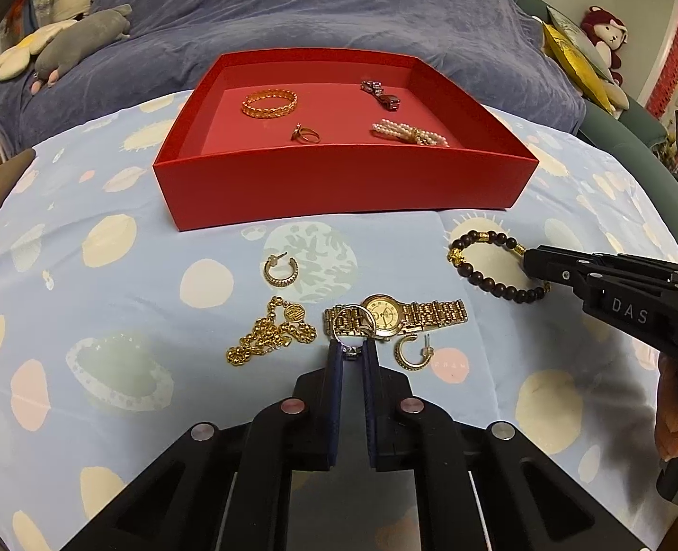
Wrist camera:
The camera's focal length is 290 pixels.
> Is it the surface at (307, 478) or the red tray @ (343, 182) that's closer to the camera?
The surface at (307, 478).
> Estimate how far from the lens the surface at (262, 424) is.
0.065 m.
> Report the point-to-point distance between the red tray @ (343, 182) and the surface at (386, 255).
0.048 m.
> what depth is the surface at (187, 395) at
0.109 m.
